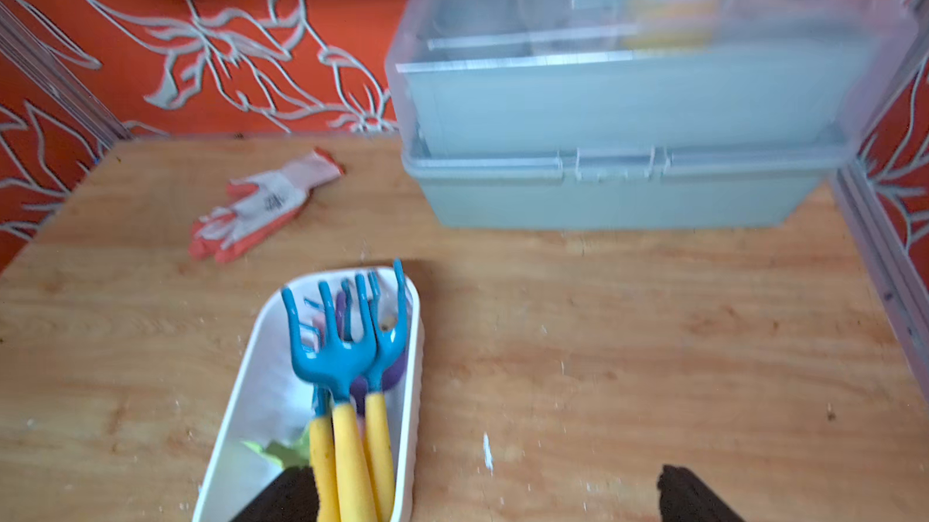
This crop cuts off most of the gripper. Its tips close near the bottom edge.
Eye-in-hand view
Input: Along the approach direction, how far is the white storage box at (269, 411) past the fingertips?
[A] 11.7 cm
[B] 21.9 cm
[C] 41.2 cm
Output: B
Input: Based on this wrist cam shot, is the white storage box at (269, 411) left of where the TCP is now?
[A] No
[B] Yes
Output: B
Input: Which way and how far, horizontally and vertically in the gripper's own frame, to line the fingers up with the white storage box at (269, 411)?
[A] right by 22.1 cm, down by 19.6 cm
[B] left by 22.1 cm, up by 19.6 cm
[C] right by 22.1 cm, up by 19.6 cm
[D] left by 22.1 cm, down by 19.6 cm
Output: D
